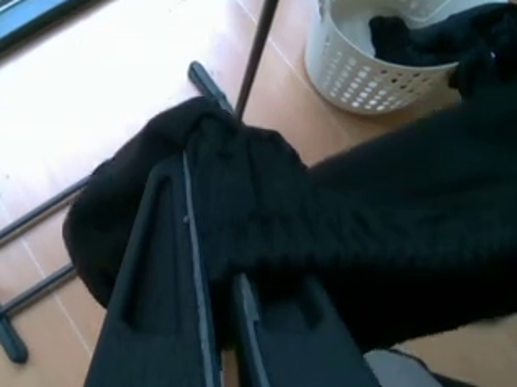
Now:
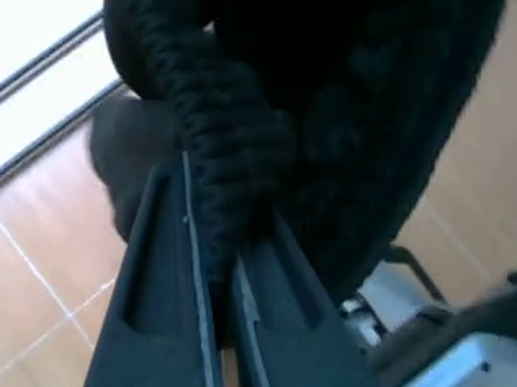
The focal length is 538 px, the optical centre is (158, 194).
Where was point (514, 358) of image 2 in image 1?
out of view
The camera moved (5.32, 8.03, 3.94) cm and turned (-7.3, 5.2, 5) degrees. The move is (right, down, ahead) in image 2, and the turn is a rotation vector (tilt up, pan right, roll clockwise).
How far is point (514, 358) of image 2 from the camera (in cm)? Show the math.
Match in image 1: out of view, so can't triangulate
Estimated depth ~ 39.7 cm
